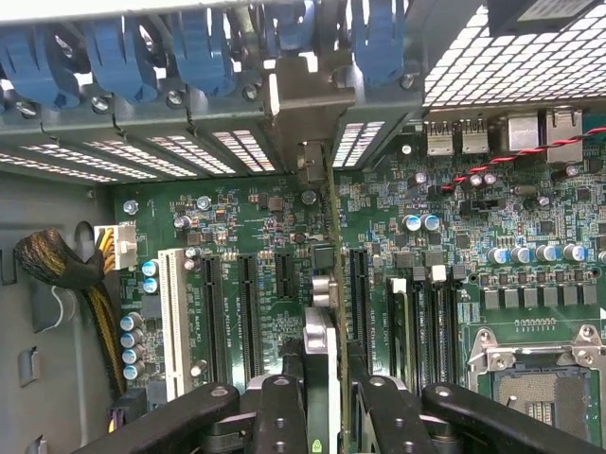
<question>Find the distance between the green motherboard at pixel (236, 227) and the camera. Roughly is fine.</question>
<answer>The depth at the green motherboard at pixel (236, 227) is 210 mm.</answer>
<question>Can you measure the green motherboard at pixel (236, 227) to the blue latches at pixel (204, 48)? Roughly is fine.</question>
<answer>A string stretched from the green motherboard at pixel (236, 227) to the blue latches at pixel (204, 48) would measure 132 mm.</answer>
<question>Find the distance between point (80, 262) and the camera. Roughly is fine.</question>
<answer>The range from the camera to point (80, 262) is 158 mm.</answer>
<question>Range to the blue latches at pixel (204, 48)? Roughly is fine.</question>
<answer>The depth at the blue latches at pixel (204, 48) is 85 mm.</answer>
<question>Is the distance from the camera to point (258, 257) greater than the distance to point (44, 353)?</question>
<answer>Yes</answer>
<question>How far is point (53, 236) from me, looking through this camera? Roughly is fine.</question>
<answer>From where the picture was taken, point (53, 236) is about 149 mm away.</answer>
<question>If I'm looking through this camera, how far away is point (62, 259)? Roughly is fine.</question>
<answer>Relative to the camera, point (62, 259) sits at a depth of 147 mm.</answer>
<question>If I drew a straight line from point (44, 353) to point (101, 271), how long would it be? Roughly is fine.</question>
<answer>The straight-line distance between point (44, 353) and point (101, 271) is 42 mm.</answer>
